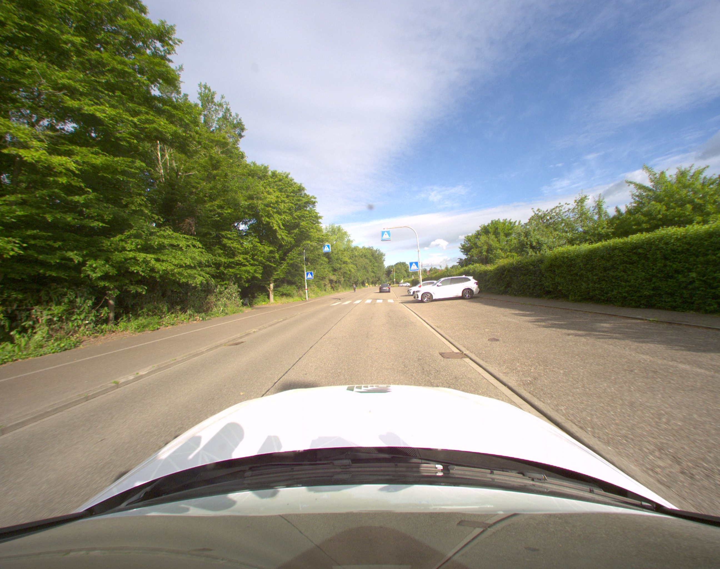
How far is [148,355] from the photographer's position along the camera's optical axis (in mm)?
7236

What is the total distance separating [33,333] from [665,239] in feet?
64.3

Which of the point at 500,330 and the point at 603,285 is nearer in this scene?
the point at 500,330

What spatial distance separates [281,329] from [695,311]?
13470 millimetres

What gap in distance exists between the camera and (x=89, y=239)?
33.0 ft

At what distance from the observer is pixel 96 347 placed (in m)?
8.48

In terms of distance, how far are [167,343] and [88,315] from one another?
9.93ft

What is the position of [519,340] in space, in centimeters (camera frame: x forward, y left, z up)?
(658, -376, -138)

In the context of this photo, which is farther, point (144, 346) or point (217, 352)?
point (144, 346)

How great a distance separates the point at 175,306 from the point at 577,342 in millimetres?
17105

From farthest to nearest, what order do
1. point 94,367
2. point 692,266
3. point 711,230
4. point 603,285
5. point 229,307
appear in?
point 229,307 → point 603,285 → point 692,266 → point 711,230 → point 94,367

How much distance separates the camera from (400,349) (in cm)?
644

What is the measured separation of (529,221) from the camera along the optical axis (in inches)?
1096

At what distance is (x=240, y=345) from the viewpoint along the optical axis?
8.52 meters

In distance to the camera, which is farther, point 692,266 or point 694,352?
point 692,266

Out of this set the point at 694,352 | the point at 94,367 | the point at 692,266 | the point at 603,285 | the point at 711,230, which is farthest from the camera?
the point at 603,285

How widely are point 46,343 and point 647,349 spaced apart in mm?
14786

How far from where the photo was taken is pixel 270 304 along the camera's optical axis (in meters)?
26.0

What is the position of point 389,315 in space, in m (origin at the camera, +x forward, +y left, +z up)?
(13.18, -1.17, -1.59)

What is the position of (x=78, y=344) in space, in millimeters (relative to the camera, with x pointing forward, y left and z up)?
(8327, 8846, -1877)

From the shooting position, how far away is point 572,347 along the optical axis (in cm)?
559

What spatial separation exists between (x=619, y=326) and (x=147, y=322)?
52.7 ft

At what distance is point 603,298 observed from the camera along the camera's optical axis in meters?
10.2
